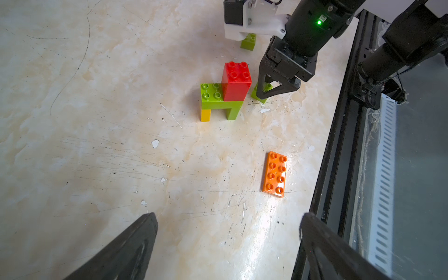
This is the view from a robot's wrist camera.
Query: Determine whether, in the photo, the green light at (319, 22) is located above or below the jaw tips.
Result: In the photo, the green light at (319, 22) is above the jaw tips.
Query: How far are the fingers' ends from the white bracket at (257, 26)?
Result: Estimated at 0.23 m.
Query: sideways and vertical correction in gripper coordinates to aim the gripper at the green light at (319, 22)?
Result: Shift 0.11 m to the right and 0.11 m up.
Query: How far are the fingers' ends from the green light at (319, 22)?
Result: Estimated at 0.22 m.
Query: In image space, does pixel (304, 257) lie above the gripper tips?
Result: No.
